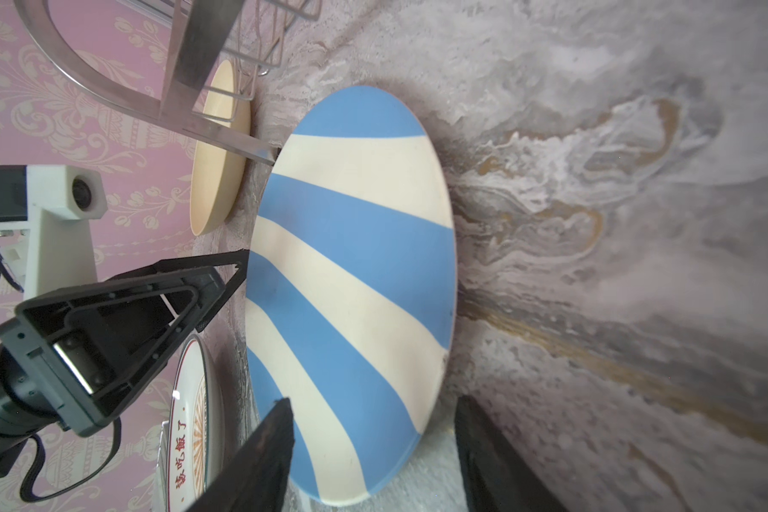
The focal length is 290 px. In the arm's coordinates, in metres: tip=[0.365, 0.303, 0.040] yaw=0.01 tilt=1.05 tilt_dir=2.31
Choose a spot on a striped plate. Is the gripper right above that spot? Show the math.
Striped plate: pixel (352, 274)
Going straight down, the gripper lands at: (406, 404)
Offset right in the picture ~ -0.037 m
Offset up in the picture ~ 0.049 m
Picture right, in the arm's axes = (cos(yaw), sin(yaw)) = (cos(0.01), sin(0.01)) = (1.000, 0.010)
Picture up, in the arm's axes = (-sin(yaw), cos(yaw)) = (-0.010, 1.000)
Move = offset right * picture right + offset up * picture up = -0.037 * (1.000, 0.010) + 0.049 * (-0.010, 1.000) = (-0.037, 0.049) m
Target = tip + move = (0.365, 0.303) + (-0.037, 0.049) = (0.328, 0.352) m
Distance to move = sqrt((-0.037)**2 + 0.049**2) = 0.061 m
Lined up (within 0.02 m)? 0.061 >= 0.02, so no
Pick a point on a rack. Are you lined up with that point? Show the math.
Rack: pixel (216, 33)
Going straight down, the gripper lands at: (406, 404)
Offset right in the picture ~ -0.015 m
Offset up in the picture ~ 0.117 m
Picture right, in the arm's axes = (cos(yaw), sin(yaw)) = (cos(0.01), sin(0.01)) = (1.000, 0.010)
Picture up, in the arm's axes = (-sin(yaw), cos(yaw)) = (-0.010, 1.000)
Move = offset right * picture right + offset up * picture up = -0.015 * (1.000, 0.010) + 0.117 * (-0.010, 1.000) = (-0.016, 0.117) m
Target = tip + move = (0.365, 0.303) + (-0.016, 0.117) = (0.349, 0.420) m
Distance to move = sqrt((-0.016)**2 + 0.117**2) = 0.118 m
Lined up (within 0.02 m)? 0.118 >= 0.02, so no
